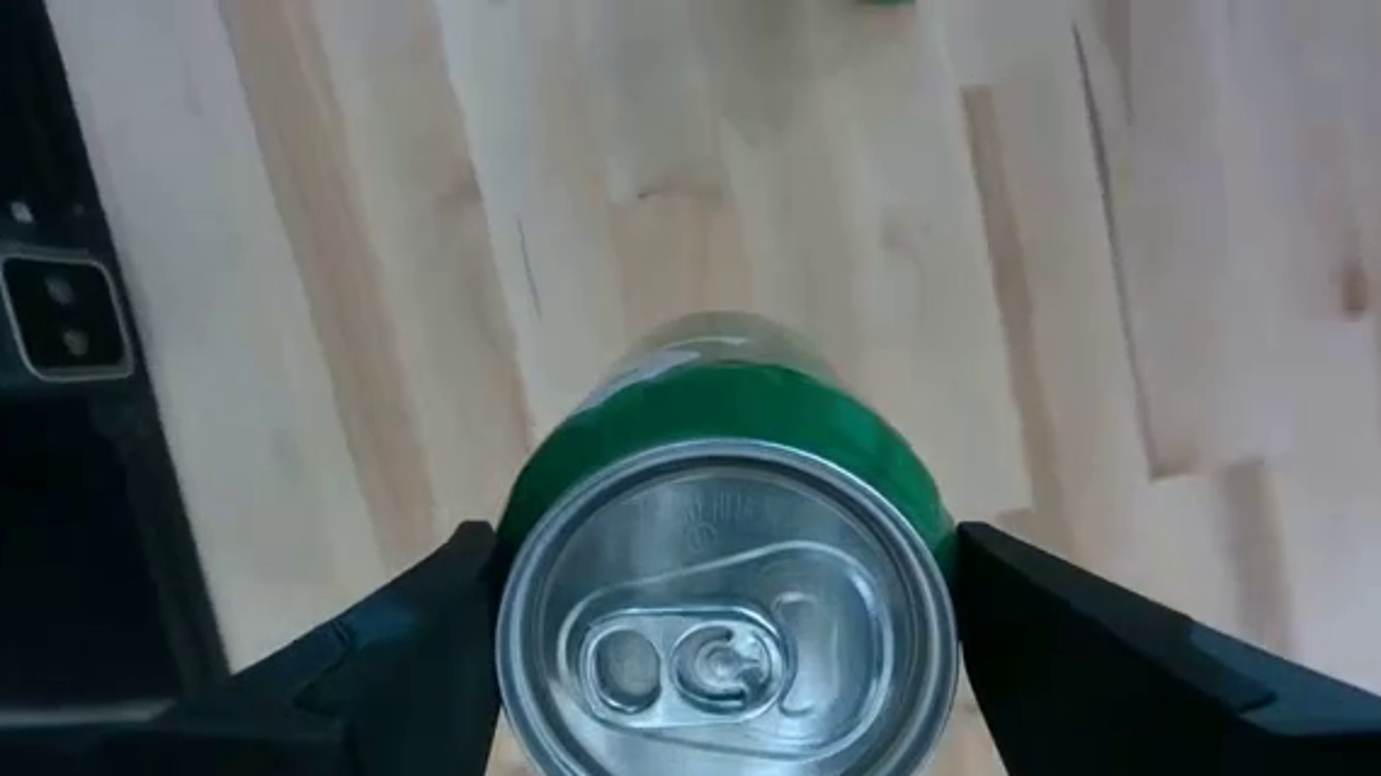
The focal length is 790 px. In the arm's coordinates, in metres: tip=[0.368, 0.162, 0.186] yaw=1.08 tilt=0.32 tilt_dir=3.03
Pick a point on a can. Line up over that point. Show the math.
Can: pixel (726, 631)
Spot straight below the gripper: (755, 567)
Gap right in the picture ≈ -0.003 m
Gap up in the picture ≈ -0.003 m
Picture right, in the arm's axes = (cos(yaw), sin(yaw)) = (cos(1.08), sin(1.08)) = (0.471, 0.882)
Picture up, in the arm's axes = (-sin(yaw), cos(yaw)) = (-0.882, 0.471)
Move = gap right * picture right + gap up * picture up = -0.003 * (0.471, 0.882) + (-0.003) * (-0.882, 0.471) = (0.001, -0.004) m
New position = tip + move = (0.368, 0.162) + (0.001, -0.004) = (0.369, 0.158) m
Length of the move = sqrt(0.001^2 + (-0.004)^2) = 0.004 m
Lined up before moving (within 0.02 m)? 0.004 < 0.02, so yes
